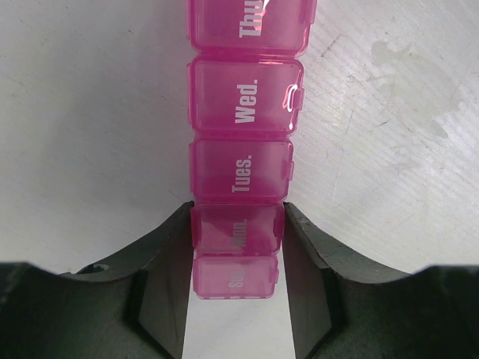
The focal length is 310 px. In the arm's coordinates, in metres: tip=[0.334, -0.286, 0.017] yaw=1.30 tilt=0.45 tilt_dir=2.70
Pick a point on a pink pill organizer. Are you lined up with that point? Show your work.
Pink pill organizer: at (238, 16)
Spot straight below the gripper: (239, 209)
Gap right in the image ≈ 0.000 m
Gap up in the image ≈ 0.083 m
Image right, in the arm's axes = (cos(yaw), sin(yaw)) = (cos(1.30), sin(1.30)) = (0.267, 0.964)
Image up, in the arm's axes = (-sin(yaw), cos(yaw)) = (-0.964, 0.267)
Move = gap right * image right + gap up * image up = 0.000 * (0.267, 0.964) + 0.083 * (-0.964, 0.267) = (-0.080, 0.022) m
New position = tip + move = (0.334, -0.286) + (-0.080, 0.022) = (0.254, -0.264) m
Distance to move = sqrt((-0.080)^2 + 0.022^2) = 0.083 m
Lined up (within 0.02 m)? 0.083 >= 0.02, so no
